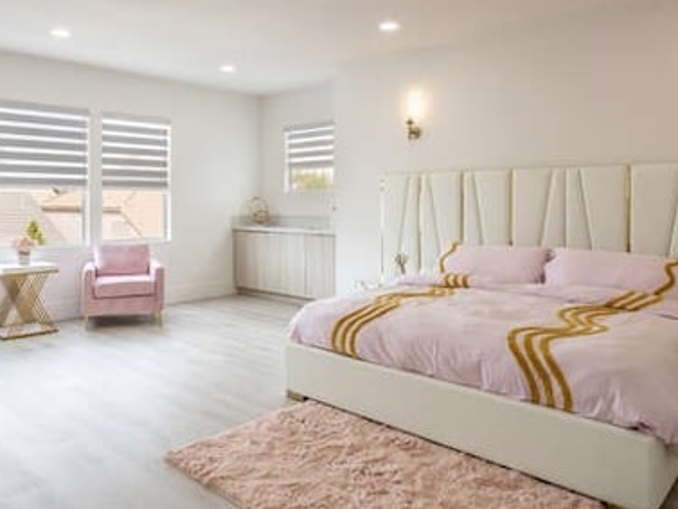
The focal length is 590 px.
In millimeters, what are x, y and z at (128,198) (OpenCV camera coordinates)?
(-2475, -647, 6849)

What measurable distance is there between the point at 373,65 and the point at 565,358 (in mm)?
4089

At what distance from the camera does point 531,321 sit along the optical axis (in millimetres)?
3141

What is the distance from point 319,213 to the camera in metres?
7.49

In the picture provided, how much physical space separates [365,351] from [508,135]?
2.66 metres

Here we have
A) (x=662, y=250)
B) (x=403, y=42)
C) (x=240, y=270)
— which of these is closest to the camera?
(x=662, y=250)

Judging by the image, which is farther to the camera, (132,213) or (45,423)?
(132,213)

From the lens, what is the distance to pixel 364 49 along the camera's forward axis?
18.4 ft

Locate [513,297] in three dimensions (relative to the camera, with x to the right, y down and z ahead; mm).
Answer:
(1107, 283, 3852)

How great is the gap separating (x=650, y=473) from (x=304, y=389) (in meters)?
1.93

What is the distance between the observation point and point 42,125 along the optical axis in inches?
234

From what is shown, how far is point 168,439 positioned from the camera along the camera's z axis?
302 cm

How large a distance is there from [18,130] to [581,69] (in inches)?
201

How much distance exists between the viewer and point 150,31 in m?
4.97

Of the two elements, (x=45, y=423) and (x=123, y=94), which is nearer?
(x=45, y=423)

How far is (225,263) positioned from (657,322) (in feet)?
18.9

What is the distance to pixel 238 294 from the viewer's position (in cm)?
795

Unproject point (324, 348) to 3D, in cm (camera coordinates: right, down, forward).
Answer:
(-9, 57, 354)

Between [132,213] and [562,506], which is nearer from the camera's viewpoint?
[562,506]

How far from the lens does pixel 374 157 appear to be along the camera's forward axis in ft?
19.4

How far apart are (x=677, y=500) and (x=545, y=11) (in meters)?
3.52

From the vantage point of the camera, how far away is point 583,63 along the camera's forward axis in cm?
467

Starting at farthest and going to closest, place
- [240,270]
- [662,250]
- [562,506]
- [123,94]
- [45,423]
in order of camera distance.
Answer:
[240,270]
[123,94]
[662,250]
[45,423]
[562,506]
